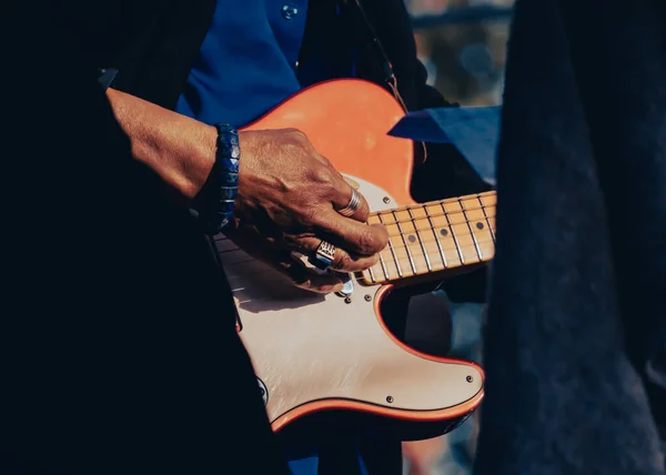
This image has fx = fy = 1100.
Q: Ignore everything else; how wide is the electric guitar at (351, 319)? Give it in centimetres. Tell me briefly.
A: The electric guitar at (351, 319) measures 27.1 centimetres across.
Q: Ignore everything else; how wide is the white pickguard at (333, 342)? Give it in centimetres. Tell me briefly.
A: The white pickguard at (333, 342) measures 20.1 centimetres across.
Q: dist the white pickguard at (333, 342) to the black beaded bracelet at (221, 182)? Give it in centimetres. Use a full sentence.
A: The estimated distance from the black beaded bracelet at (221, 182) to the white pickguard at (333, 342) is 17.1 centimetres.
